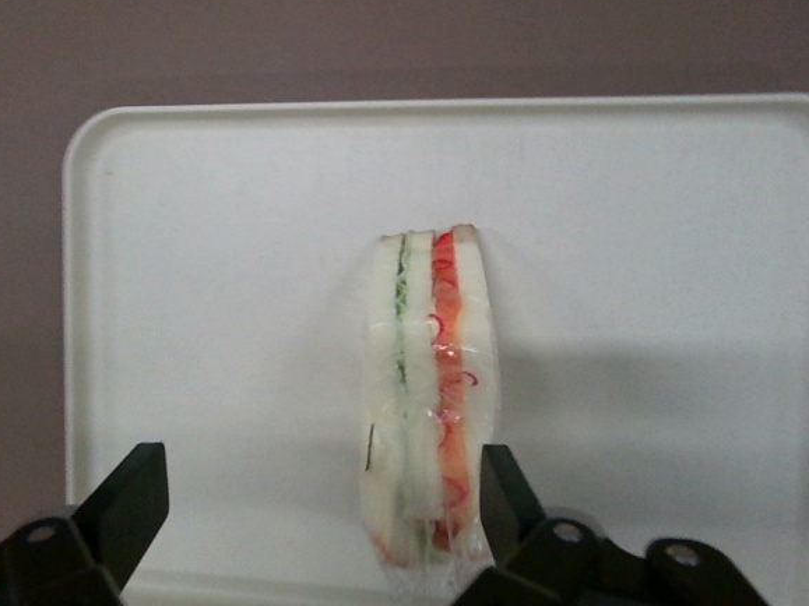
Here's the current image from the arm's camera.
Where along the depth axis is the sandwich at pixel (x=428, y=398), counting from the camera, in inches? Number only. 7.9
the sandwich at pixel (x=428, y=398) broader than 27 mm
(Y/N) Y.
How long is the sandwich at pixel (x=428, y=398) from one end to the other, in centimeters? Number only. 14.3
